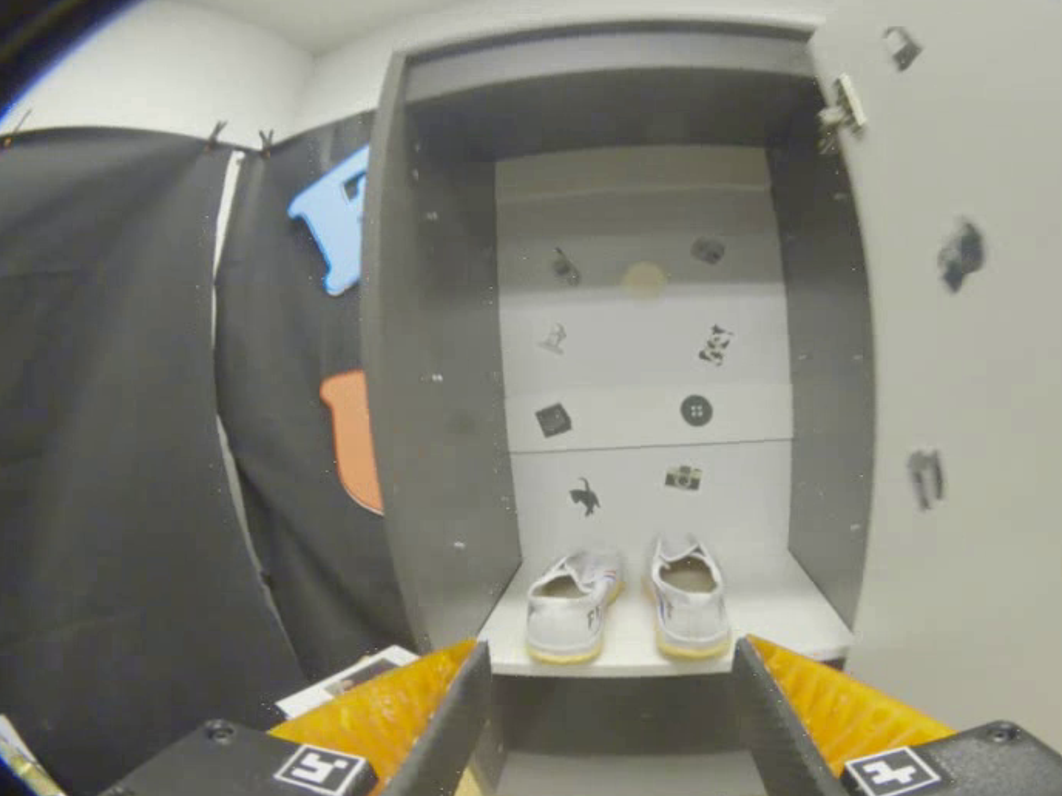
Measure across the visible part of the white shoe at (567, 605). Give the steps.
Actual size: about 6.7 cm
Opposite edges: (527, 603), (608, 608)
Size in the image = sqrt((608 - 527)^2 + (608 - 603)^2) = 81 px
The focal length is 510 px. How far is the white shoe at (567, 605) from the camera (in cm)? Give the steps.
Depth = focal length * actual size / size in the image = 510 * 6.7 / 81 = 42.2 cm
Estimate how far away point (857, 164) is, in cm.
27.5
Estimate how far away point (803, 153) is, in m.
0.39
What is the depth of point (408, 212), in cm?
33.5
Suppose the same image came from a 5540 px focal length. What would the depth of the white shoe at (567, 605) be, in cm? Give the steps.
Depth = focal length * actual size / size in the image = 5540 * 6.7 / 81 = 458.2 cm
